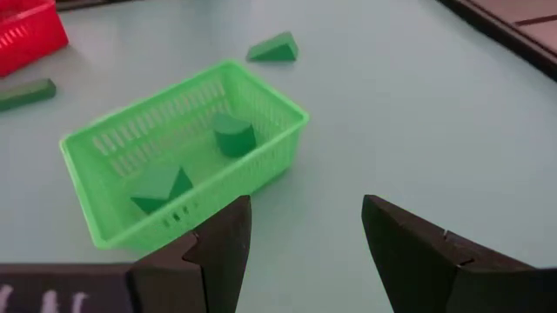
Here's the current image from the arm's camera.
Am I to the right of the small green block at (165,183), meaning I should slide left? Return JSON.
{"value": true}
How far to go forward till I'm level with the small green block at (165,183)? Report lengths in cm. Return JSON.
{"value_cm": 8.3}
